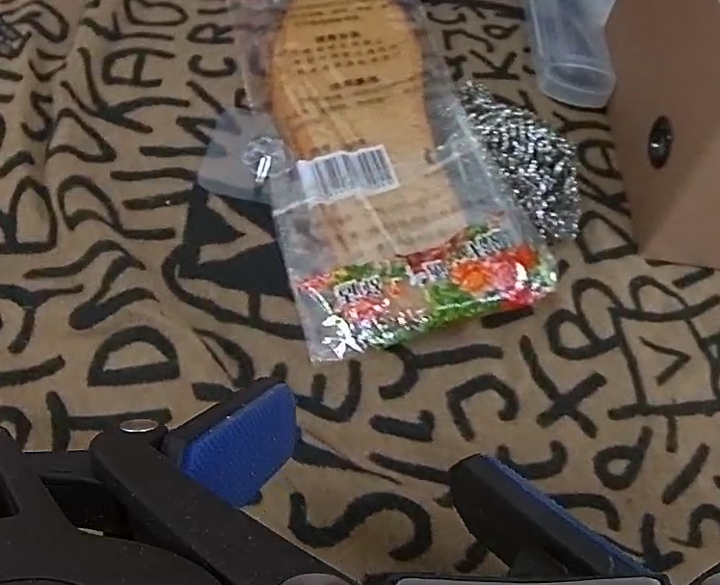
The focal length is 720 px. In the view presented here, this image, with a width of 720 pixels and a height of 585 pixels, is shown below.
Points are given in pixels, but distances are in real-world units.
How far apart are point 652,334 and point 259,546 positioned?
0.849ft

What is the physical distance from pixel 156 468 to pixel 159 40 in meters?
0.315

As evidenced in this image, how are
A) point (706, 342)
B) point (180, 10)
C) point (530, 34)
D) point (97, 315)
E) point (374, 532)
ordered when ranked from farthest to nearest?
point (530, 34)
point (180, 10)
point (706, 342)
point (97, 315)
point (374, 532)

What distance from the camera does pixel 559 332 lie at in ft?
0.942

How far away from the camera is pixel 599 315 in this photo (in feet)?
0.974

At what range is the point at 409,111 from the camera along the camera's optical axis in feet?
1.058

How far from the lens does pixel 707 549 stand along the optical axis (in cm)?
23.1

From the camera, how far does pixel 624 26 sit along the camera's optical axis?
38.0 cm

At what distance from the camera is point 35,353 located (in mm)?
243

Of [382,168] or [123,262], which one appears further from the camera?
[382,168]

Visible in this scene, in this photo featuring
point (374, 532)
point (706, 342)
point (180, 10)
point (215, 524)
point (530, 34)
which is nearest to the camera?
point (215, 524)

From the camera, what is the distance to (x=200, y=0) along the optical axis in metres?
0.389

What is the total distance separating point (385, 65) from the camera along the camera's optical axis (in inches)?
13.53

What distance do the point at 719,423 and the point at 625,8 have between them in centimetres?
25.3

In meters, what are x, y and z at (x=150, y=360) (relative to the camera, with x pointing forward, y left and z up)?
(0.247, 0.074, -0.025)

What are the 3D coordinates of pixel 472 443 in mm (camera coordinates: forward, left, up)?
(250, -38, -54)

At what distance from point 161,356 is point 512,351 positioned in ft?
0.438

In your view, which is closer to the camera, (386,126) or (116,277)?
(116,277)

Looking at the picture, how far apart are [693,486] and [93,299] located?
9.25 inches

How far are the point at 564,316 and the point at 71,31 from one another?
294mm

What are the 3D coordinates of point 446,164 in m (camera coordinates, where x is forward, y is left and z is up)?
(0.300, -0.036, 0.054)

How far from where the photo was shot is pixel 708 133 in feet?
0.897
